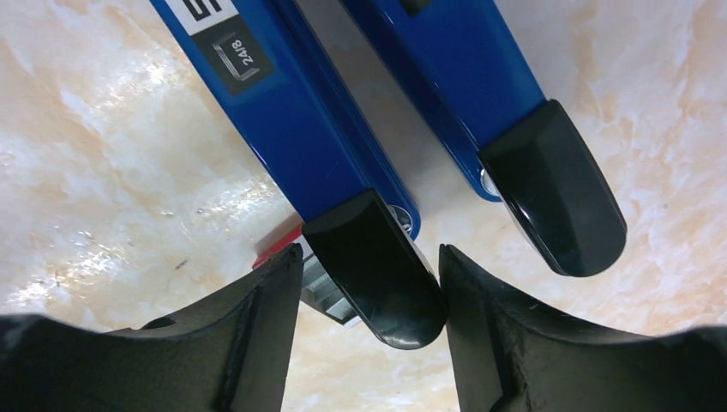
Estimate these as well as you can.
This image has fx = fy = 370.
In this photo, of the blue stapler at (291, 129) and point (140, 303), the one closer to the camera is the blue stapler at (291, 129).
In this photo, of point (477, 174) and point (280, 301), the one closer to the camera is point (280, 301).
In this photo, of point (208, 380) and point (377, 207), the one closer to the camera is point (208, 380).
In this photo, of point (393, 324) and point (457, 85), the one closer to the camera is point (457, 85).
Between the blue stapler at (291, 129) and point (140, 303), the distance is 0.145m.
